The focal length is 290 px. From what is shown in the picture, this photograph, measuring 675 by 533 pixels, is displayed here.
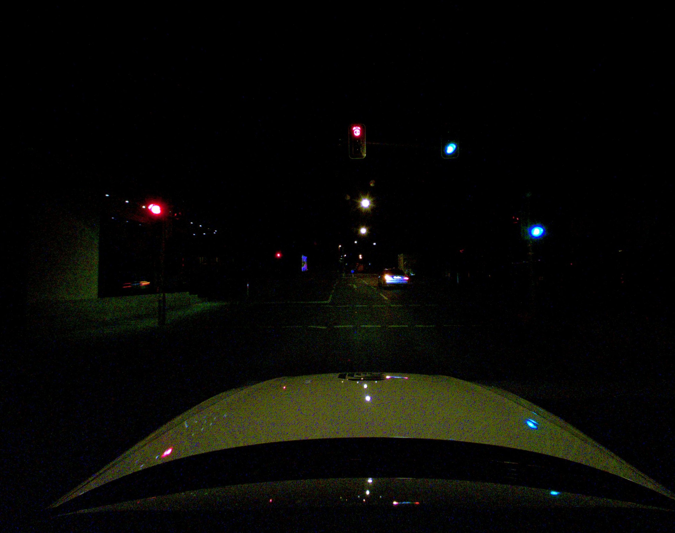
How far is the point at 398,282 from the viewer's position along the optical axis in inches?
734

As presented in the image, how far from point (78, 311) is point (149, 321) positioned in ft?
4.82

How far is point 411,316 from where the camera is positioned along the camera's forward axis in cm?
855

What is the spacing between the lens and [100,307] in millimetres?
7862

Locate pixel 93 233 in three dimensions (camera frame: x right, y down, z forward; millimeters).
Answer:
(-6154, -842, 7742)

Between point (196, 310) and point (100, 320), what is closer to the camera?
point (100, 320)

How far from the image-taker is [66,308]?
7014mm

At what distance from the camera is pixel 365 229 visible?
4855 cm

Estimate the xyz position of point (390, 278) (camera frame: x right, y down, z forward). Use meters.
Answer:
(3.63, 0.82, 18.82)

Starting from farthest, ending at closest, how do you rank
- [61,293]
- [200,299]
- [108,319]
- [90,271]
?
[200,299], [108,319], [90,271], [61,293]

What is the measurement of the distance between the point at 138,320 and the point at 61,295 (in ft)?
6.10

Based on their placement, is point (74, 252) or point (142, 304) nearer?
point (74, 252)

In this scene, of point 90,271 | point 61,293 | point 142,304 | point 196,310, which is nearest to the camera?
point 61,293

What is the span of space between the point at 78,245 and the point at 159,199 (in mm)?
2881

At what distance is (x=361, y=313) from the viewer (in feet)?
30.7

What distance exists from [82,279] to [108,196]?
2144 millimetres

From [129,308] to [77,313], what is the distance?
4.83 feet

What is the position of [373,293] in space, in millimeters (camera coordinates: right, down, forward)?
(2181, 1560, 16534)

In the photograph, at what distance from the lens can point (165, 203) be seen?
9809 millimetres

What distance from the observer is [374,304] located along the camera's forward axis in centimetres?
1172

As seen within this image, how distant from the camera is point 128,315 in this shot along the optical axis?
28.6 feet

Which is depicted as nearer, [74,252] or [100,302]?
[74,252]

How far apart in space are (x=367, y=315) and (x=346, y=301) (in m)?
3.79
